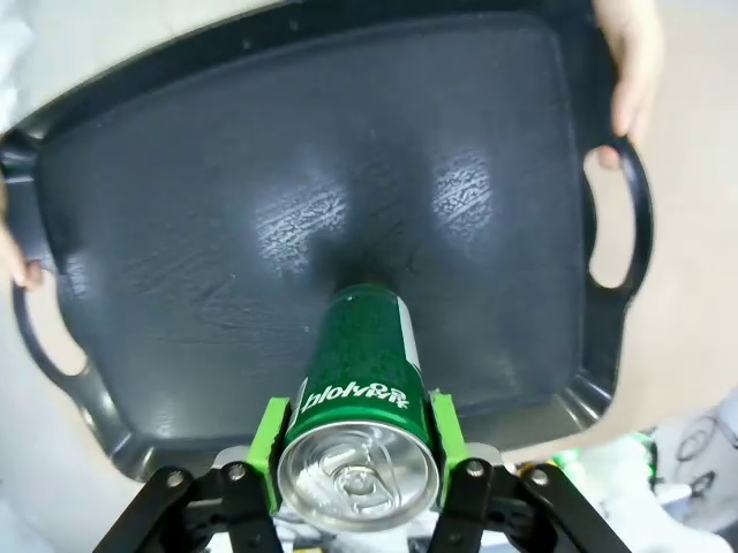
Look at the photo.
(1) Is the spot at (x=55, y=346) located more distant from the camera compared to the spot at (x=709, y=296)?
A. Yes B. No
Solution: A
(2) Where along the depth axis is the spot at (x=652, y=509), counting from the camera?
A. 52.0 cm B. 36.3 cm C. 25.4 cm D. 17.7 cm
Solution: A
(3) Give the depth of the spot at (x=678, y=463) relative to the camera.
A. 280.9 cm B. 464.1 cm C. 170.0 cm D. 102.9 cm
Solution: C
